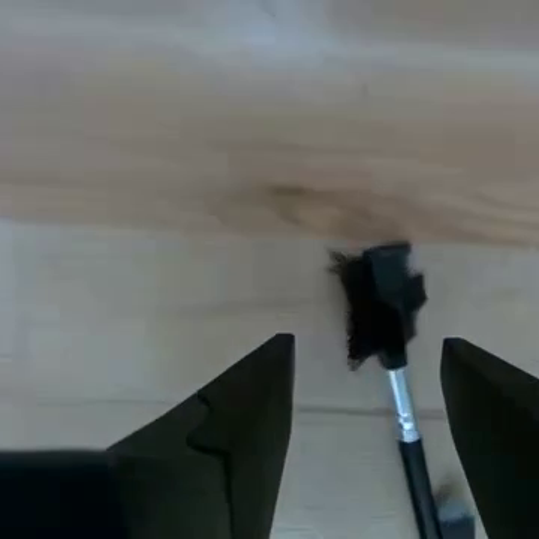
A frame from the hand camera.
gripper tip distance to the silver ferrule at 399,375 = 0.8 inches
